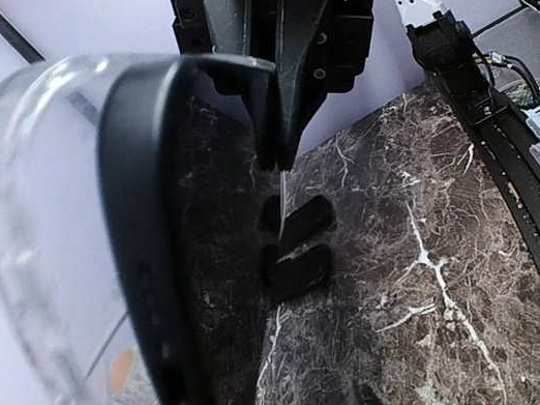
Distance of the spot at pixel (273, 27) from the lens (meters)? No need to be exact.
0.14 m
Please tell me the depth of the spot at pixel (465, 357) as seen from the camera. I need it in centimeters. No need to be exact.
26 cm
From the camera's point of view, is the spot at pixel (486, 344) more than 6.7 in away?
Yes
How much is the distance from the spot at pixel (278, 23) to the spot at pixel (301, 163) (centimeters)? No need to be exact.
64 cm
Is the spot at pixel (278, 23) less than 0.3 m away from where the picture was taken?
Yes
